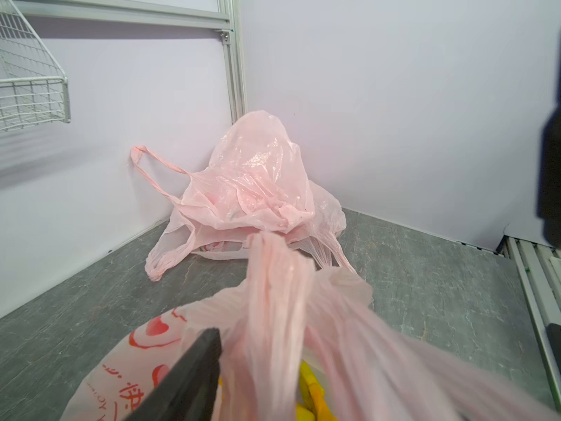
Determine whether the spot at [178, 134] is positioned at a distance of less than 10 inches from the camera. Reply YES or NO.
NO

Checking: how far is the spot at [311, 65] from my camera right now? Round it. Write numbers in words.
Twenty-three inches

Can you tell how far the spot at [46, 27] is from the camera? Round it. Write numbers in words.
Fourteen inches

Does the spot at [43, 230] or the spot at [434, 202] sit farther from the camera?
The spot at [434, 202]

Quick sanity check: the spot at [553, 98] more than 30 inches out from the camera? Reply YES or NO.
NO

how far apart the spot at [46, 27] and the spot at [311, 65]
Round it. Write numbers in words.
Nineteen inches

